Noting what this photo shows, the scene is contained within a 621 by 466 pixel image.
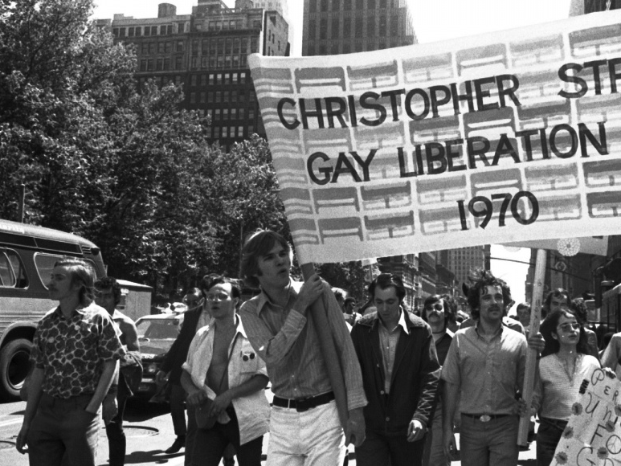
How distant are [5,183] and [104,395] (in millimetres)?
24249

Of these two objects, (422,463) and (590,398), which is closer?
(590,398)

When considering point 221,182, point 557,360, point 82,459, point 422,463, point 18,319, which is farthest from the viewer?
point 221,182

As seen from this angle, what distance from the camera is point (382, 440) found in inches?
214

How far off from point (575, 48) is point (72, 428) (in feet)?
11.9

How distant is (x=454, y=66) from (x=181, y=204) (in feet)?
130

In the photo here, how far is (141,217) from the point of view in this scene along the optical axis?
128 feet

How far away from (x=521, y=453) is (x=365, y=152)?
23.5 ft

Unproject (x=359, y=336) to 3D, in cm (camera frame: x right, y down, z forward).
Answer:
(34, 70, 575)

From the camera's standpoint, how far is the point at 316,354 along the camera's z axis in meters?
4.35

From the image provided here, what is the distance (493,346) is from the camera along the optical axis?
5704 millimetres

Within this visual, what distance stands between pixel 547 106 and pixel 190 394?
3.04 meters

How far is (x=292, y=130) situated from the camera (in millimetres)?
4809

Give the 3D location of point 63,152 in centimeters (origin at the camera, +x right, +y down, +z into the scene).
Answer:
(-883, -290, 3094)

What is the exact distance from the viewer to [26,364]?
1696 centimetres

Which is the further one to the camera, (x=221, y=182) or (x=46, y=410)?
(x=221, y=182)

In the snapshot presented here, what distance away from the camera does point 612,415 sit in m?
4.85

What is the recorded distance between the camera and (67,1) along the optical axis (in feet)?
113

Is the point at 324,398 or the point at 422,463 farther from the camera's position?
the point at 422,463

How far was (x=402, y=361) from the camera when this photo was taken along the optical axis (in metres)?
5.57

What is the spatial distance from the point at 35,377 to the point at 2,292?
1200 centimetres

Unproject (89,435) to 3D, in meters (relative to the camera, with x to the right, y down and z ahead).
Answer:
(-1.31, 1.21, 5.17)

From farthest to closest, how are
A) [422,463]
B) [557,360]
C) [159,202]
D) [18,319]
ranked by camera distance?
1. [159,202]
2. [18,319]
3. [422,463]
4. [557,360]
